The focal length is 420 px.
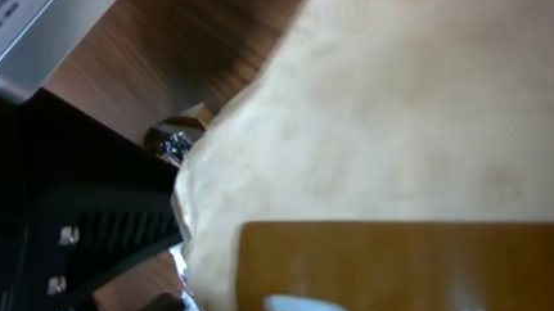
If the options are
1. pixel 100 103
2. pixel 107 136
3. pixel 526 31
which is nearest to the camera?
pixel 526 31

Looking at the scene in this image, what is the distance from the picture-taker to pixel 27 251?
0.405 feet

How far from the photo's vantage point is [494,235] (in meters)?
0.080

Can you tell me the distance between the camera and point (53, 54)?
100 millimetres

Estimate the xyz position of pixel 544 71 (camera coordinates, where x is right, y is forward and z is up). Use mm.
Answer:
(51, 75, 16)

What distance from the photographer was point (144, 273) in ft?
0.956

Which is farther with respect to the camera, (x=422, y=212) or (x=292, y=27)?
(x=292, y=27)

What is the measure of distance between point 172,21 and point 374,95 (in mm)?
111

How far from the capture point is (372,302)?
8.2 centimetres

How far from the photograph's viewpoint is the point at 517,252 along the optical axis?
0.076 m

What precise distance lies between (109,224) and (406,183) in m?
0.104

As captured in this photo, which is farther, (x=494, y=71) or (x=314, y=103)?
(x=314, y=103)

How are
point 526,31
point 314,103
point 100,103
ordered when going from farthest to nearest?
1. point 100,103
2. point 314,103
3. point 526,31

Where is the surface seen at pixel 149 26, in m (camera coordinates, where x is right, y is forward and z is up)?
(-0.058, 0.199, 0.059)

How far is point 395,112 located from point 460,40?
0.023m

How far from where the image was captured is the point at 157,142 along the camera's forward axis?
17.0 cm

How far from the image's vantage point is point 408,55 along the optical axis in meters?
0.096

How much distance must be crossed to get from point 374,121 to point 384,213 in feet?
0.078

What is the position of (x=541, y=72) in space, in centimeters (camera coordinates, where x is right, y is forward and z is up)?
(5.0, 7.5, 1.6)

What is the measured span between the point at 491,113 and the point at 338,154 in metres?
0.039

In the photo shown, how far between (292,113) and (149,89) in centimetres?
11.4

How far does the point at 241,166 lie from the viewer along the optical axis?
123mm

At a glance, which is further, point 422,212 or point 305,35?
point 305,35
